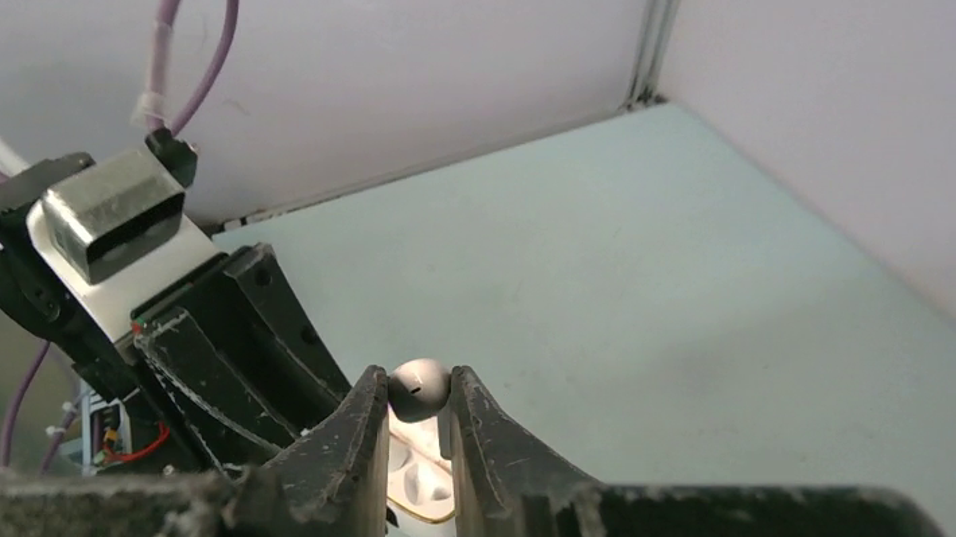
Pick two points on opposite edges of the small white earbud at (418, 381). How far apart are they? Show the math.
Actual size ≈ 1.5 cm
Opposite edges: (418, 360), (418, 420)
Apparent size = 420 - 360 = 60 px
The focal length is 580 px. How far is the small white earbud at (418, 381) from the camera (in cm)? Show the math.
Distance from the camera = focal length · actual size / apparent size = 580 · 1.5 / 60 = 14.5 cm
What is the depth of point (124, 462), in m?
0.538
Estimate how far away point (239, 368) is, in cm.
25.6
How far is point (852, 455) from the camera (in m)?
0.511
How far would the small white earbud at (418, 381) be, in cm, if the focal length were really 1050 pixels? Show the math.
Distance from the camera = focal length · actual size / apparent size = 1050 · 1.5 / 60 = 26.2 cm
